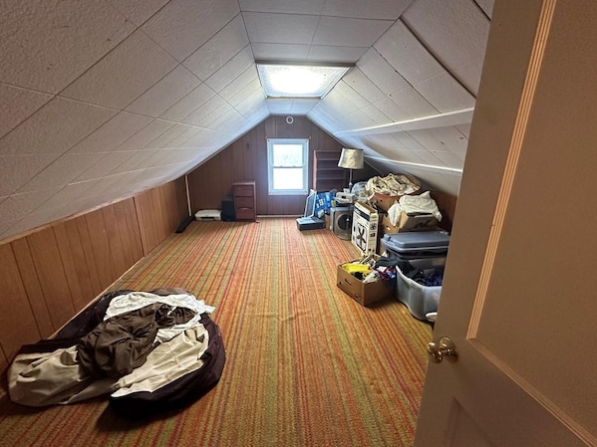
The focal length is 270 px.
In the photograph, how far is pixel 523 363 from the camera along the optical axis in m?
0.53

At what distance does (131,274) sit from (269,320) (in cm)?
177

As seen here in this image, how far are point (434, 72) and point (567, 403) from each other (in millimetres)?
1339

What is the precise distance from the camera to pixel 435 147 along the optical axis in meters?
2.16

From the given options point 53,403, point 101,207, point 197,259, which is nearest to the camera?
point 53,403

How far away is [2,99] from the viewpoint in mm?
709

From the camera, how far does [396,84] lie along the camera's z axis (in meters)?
1.63

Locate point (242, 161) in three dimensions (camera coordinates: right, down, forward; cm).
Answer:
(-102, -113, 496)

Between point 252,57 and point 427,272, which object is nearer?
point 252,57

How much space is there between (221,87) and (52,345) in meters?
1.93

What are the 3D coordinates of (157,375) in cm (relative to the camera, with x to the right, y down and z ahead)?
(-79, 86, 157)

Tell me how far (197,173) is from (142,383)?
156 inches

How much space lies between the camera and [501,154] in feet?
1.77

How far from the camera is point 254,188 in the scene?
4813mm

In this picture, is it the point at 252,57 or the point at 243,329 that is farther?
the point at 243,329

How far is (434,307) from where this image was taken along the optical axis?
2095mm

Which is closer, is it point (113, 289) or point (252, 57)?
point (252, 57)

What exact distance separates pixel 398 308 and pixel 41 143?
2.48 meters

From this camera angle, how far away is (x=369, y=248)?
331cm

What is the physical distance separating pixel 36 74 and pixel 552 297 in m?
1.26

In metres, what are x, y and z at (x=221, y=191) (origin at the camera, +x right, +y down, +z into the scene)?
(-1.42, -0.60, 5.06)

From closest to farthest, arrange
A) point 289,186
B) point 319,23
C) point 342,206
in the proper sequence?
point 319,23
point 342,206
point 289,186

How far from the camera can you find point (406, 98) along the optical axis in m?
1.70
